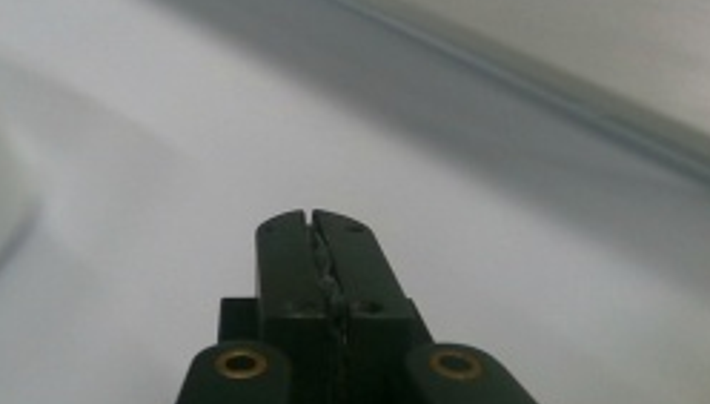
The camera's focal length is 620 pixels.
1. The surface at x=170, y=385: more than 40 cm from the lens or not? True or false?
false
2. Give me the range from the camera to the surface at x=290, y=161.
21.5 cm
3. depth of the surface at x=562, y=253
19.8 cm
4. Tell me the distance between the surface at x=648, y=305 and the surface at x=344, y=64.
13.0 cm
5. Am I right that the surface at x=344, y=64 is closer to the camera than the surface at x=448, y=319, or not? True or false?
false
6. Distance, the surface at x=448, y=319 to the surface at x=170, y=385?
8.1 cm
7. Where along the depth axis is the surface at x=585, y=396, counting from the camera?
17.2 cm
8. Would you say the surface at x=648, y=305 sits under 40 cm away from the camera? True or false?
true
